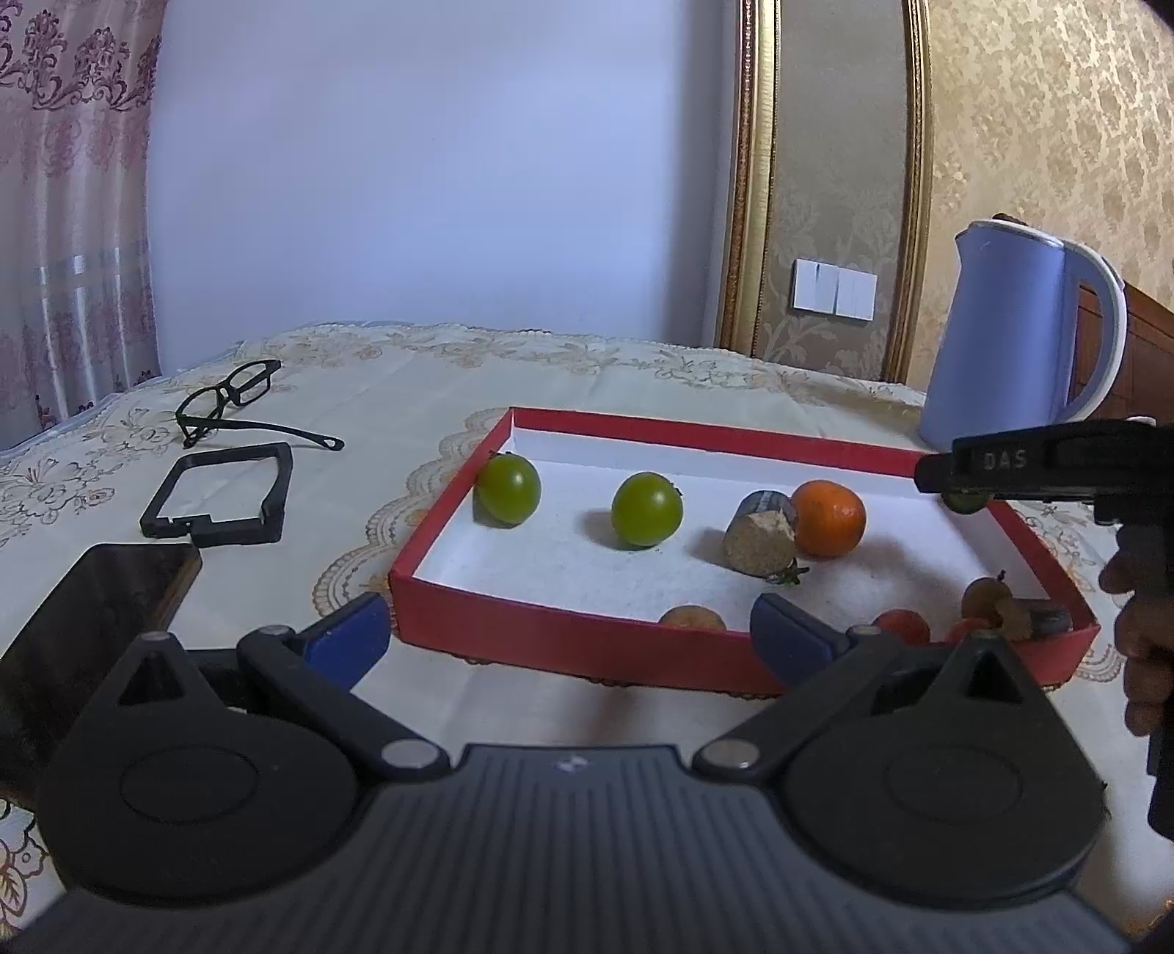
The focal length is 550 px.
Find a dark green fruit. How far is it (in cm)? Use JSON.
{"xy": [507, 488], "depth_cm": 26.8}
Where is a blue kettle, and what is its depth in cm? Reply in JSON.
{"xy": [1009, 343], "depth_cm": 35.5}
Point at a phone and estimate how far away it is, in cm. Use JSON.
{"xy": [119, 591], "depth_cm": 18.3}
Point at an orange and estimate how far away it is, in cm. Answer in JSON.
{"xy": [833, 518], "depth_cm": 25.4}
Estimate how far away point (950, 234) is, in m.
0.85
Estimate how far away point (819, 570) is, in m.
0.26
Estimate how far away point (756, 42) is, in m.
0.69
